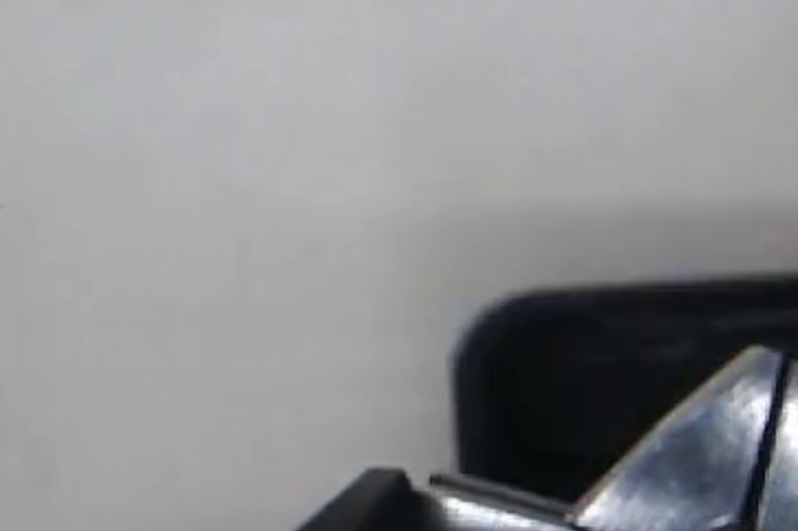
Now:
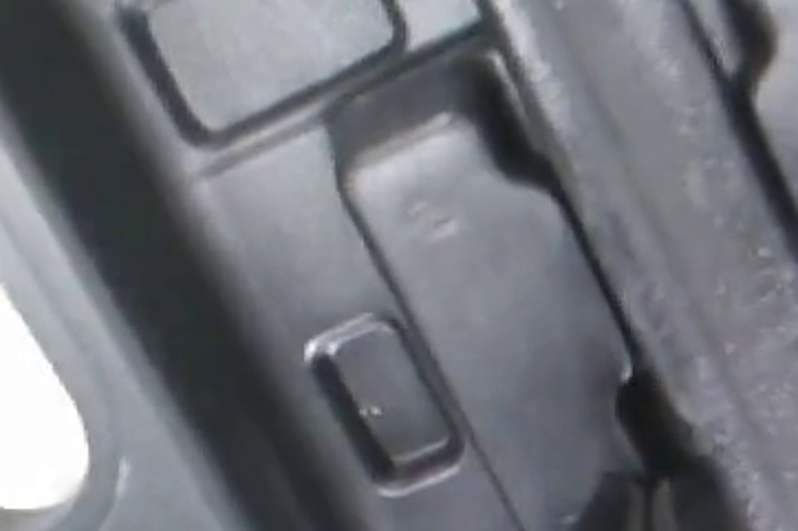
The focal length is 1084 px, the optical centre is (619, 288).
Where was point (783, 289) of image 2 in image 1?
out of view
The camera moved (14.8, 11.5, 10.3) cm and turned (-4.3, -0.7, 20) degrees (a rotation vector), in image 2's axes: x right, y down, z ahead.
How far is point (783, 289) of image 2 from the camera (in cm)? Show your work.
Match in image 1: out of view, so can't triangulate
Estimated depth ≈ 10.6 cm
